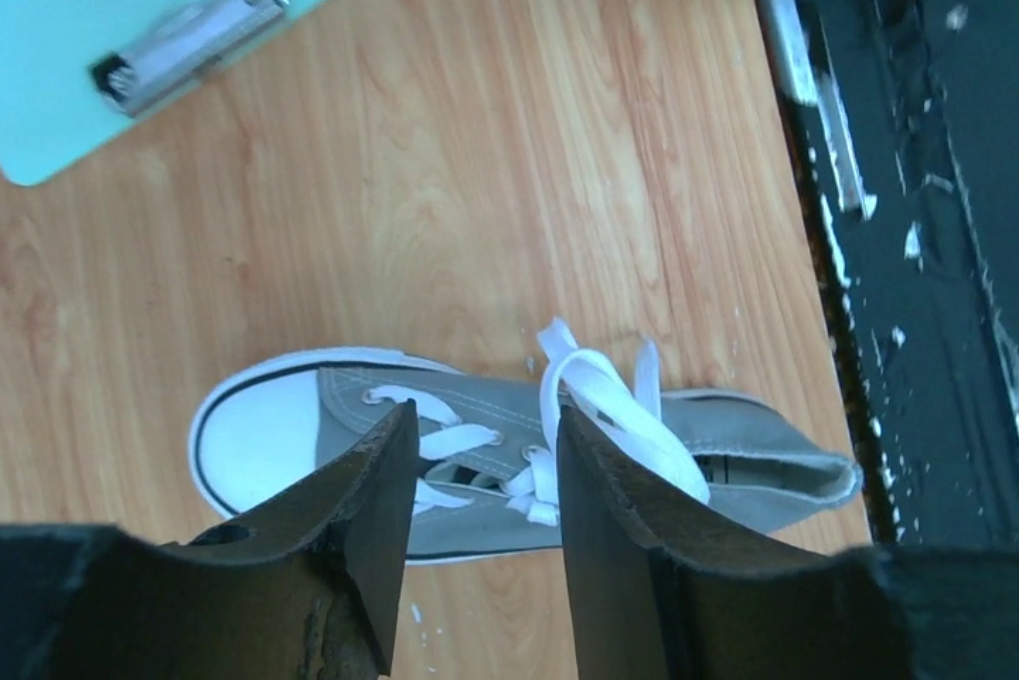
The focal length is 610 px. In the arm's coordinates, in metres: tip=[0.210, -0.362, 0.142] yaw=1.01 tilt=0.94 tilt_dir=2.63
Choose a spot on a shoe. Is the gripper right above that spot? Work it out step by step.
Shoe: pixel (296, 407)
Going straight down, the gripper lands at: (501, 404)
Offset right in the picture ≈ -0.081 m
Offset up in the picture ≈ -0.003 m
Picture right, in the arm's axes = (cos(yaw), sin(yaw)) = (cos(1.01), sin(1.01)) = (0.532, 0.847)
Picture up, in the arm's axes = (-sin(yaw), cos(yaw)) = (-0.847, 0.532)
Move = offset right * picture right + offset up * picture up = -0.081 * (0.532, 0.847) + (-0.003) * (-0.847, 0.532) = (-0.041, -0.070) m
Goal = tip + move = (0.210, -0.362) + (-0.041, -0.070) = (0.169, -0.432) m
Distance to move = sqrt((-0.041)^2 + (-0.070)^2) = 0.081 m
Lined up (within 0.02 m)? 0.081 >= 0.02, so no
